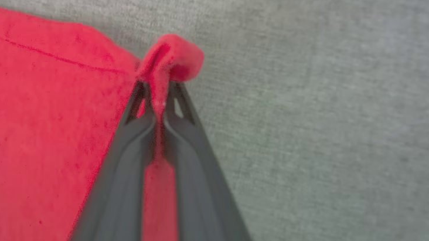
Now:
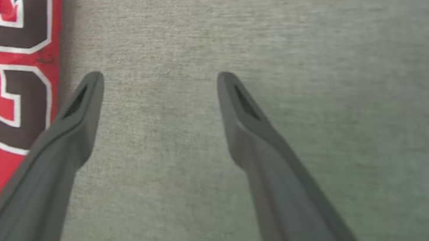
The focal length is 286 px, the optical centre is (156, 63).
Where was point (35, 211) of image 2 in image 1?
on the gripper
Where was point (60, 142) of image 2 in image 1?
on the gripper
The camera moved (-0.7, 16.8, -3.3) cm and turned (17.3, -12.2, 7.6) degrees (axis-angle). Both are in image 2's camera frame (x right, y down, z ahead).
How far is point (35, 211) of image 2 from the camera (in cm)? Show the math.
In image 1: it moves with the camera, so can't triangulate
Estimated depth: about 6.0 cm
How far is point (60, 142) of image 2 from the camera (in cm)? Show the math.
In image 1: it moves with the camera, so can't triangulate
Estimated depth: about 7.6 cm
